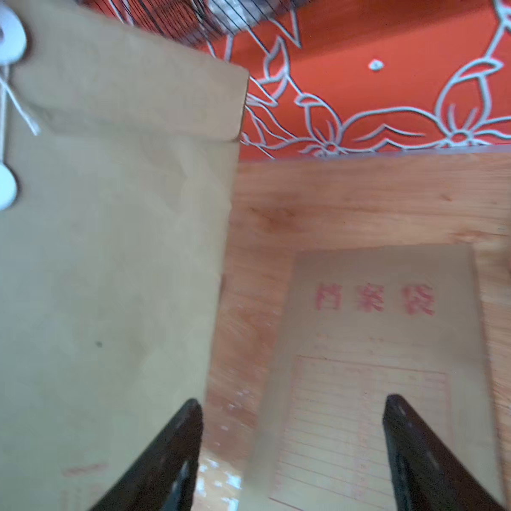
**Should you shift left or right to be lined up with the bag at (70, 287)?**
Left, as far as I can tell.

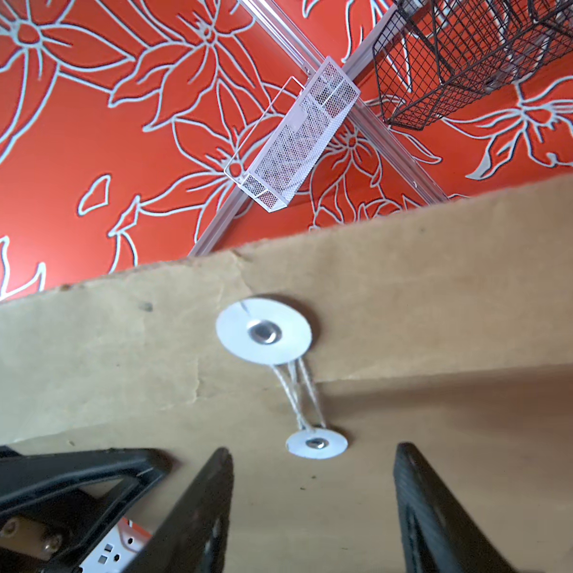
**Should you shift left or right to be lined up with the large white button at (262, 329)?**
Left, as far as I can tell.

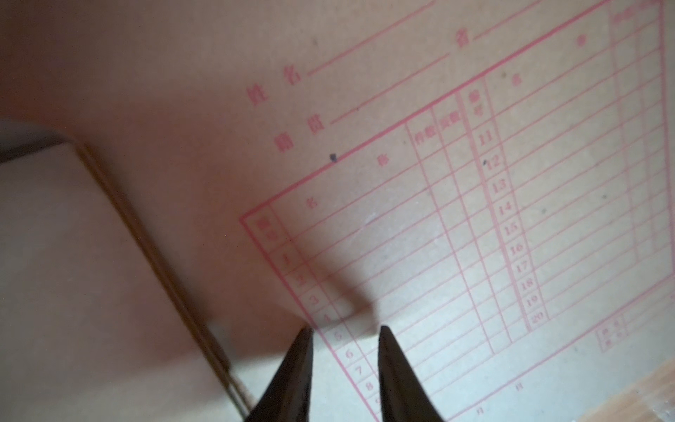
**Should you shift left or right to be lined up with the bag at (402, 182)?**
Right, as far as I can tell.

